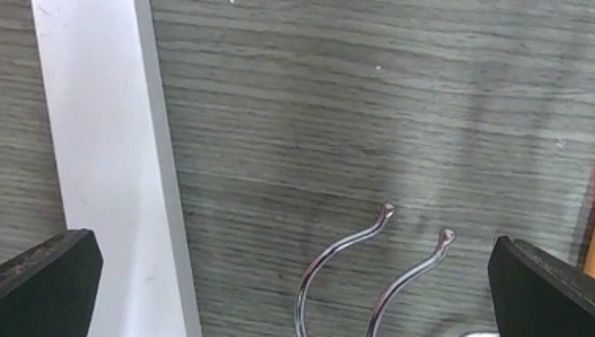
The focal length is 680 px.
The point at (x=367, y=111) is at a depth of 8.0 inches.
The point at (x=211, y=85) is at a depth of 8.1 inches.
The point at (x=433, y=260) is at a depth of 7.2 inches.
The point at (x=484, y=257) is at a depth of 7.9 inches.
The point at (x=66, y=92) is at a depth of 7.4 inches.
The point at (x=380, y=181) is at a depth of 8.0 inches.
